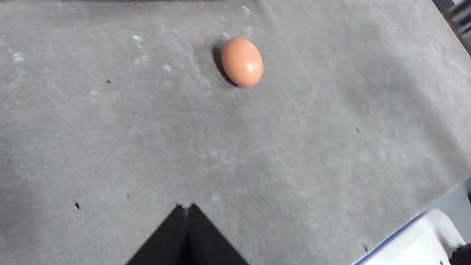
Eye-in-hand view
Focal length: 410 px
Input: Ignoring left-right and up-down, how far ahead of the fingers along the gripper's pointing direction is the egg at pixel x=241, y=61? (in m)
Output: About 0.340 m
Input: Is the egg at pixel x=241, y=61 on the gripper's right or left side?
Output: Right
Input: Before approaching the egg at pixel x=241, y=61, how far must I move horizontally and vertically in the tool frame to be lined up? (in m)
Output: Right by 0.059 m, down by 0.030 m
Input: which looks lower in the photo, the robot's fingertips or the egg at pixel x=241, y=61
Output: The robot's fingertips
